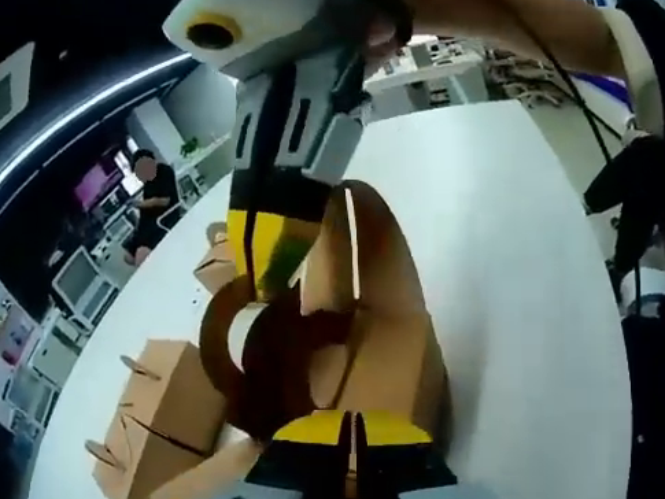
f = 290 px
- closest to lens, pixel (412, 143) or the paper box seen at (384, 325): paper box seen at (384, 325)
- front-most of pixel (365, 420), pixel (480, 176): pixel (365, 420)
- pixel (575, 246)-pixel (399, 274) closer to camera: pixel (399, 274)
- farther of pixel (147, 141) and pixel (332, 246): pixel (147, 141)
